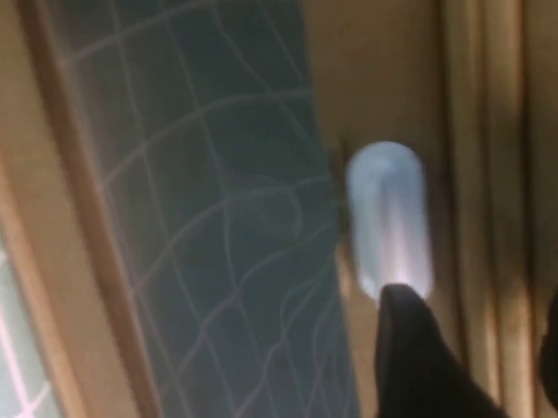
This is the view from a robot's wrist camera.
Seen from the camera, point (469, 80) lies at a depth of 0.118 m.
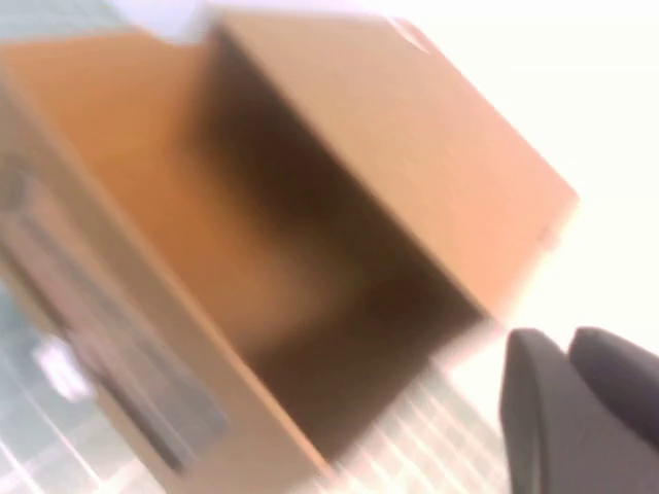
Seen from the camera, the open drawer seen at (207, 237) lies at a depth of 0.503 m.
